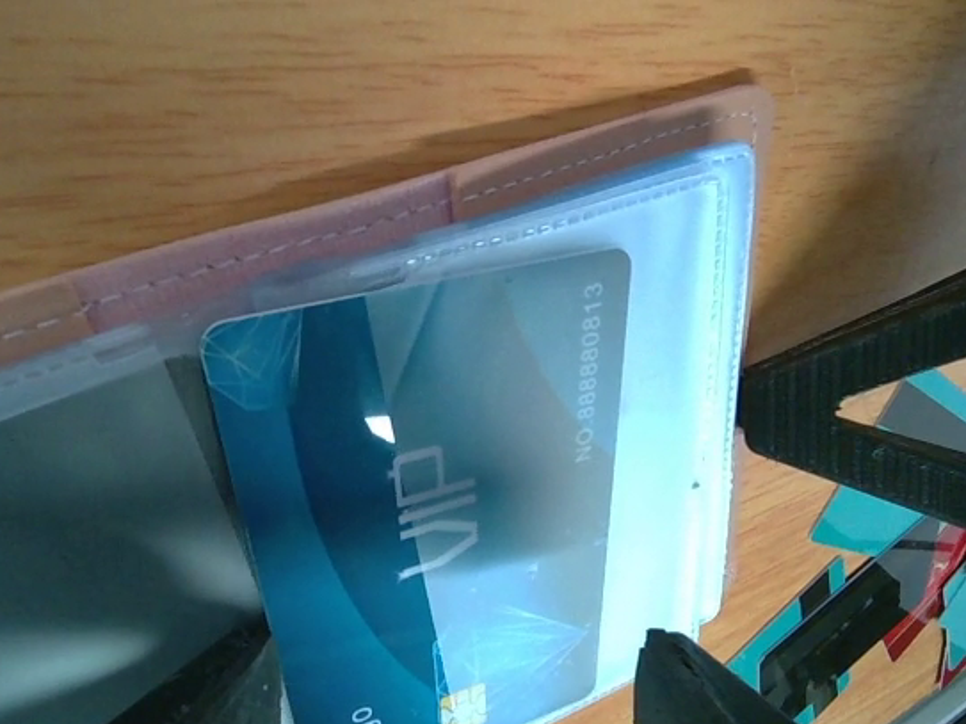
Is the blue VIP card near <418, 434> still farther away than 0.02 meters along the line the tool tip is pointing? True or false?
False.
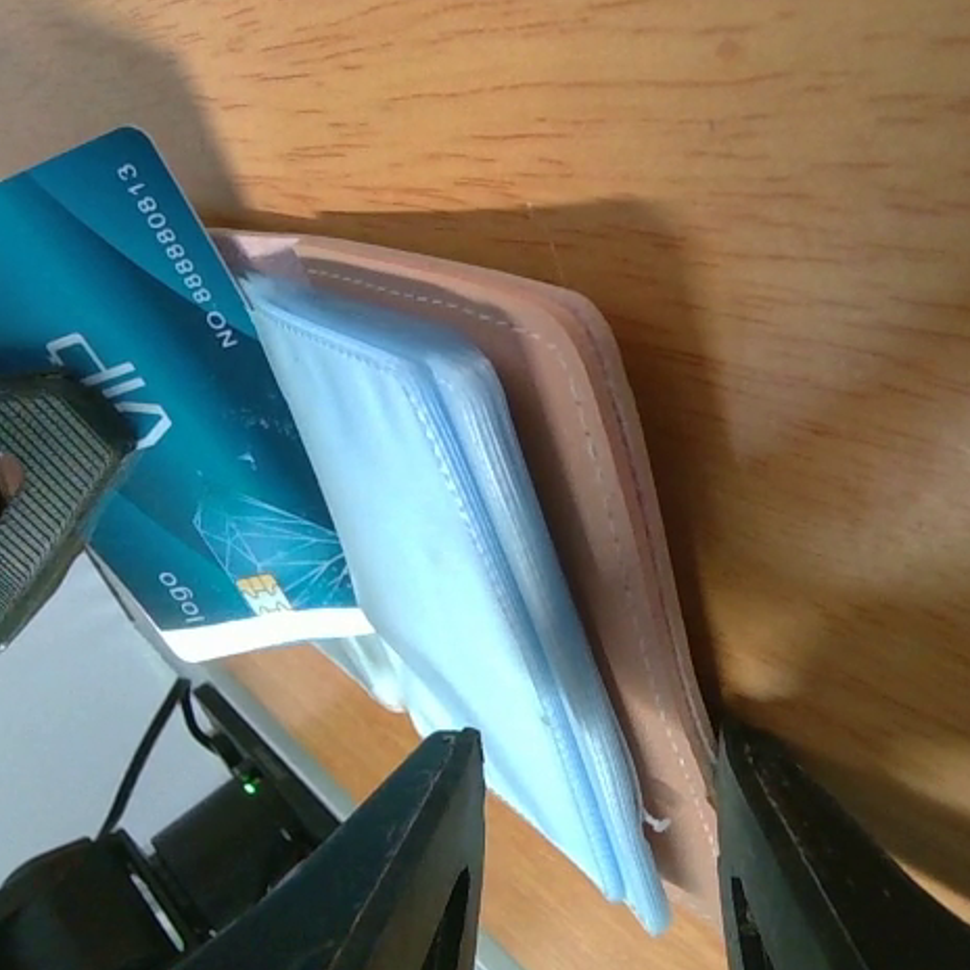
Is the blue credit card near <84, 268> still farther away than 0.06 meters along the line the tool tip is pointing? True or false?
False.
